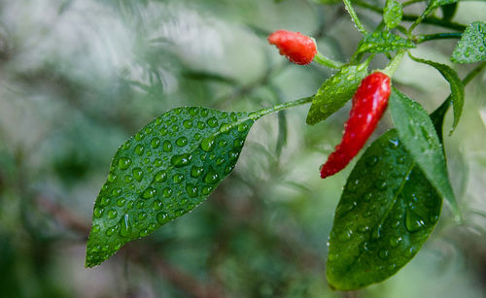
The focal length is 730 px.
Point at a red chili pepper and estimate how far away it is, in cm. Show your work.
Pixel: (360, 121)
Edge pixels: (323, 178), (384, 74)
Size in the image = √((384 − 323)² + (178 − 74)²) = 121 px
Physical size ≈ 2.7 cm
Depth = focal length × physical size / size in the image = 730 × 2.7 / 121 = 16.3 cm
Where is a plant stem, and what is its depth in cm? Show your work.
Pixel: (280, 107)
Edge pixels: (249, 115), (313, 97)
Size in the image = √((313 − 249)² + (115 − 97)²) = 66 px
Physical size ≈ 1.7 cm
Depth = focal length × physical size / size in the image = 730 × 1.7 / 66 = 18.8 cm
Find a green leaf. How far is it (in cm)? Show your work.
Pixel: (163, 175)
Edge pixels: (87, 245), (245, 113)
Size in the image = √((245 − 87)² + (245 − 113)²) = 206 px
Physical size ≈ 4.8 cm
Depth = focal length × physical size / size in the image = 730 × 4.8 / 206 = 17.0 cm
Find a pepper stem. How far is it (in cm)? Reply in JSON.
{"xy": [327, 61], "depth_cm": 18.2}
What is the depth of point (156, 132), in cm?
17.2
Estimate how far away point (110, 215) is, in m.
0.165
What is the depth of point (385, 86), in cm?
16.3
